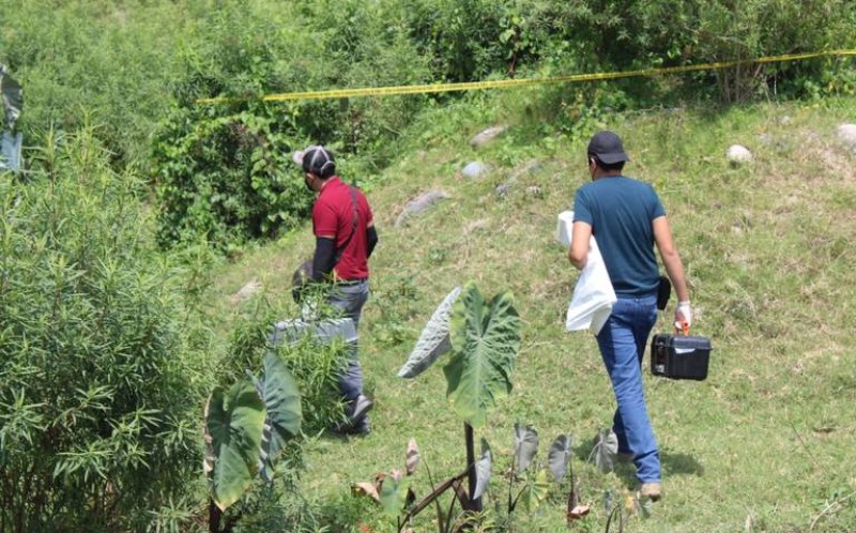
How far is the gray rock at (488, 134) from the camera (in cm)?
2135.9
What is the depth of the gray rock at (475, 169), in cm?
2040.6
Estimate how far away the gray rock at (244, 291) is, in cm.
1938.3
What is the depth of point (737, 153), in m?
18.187
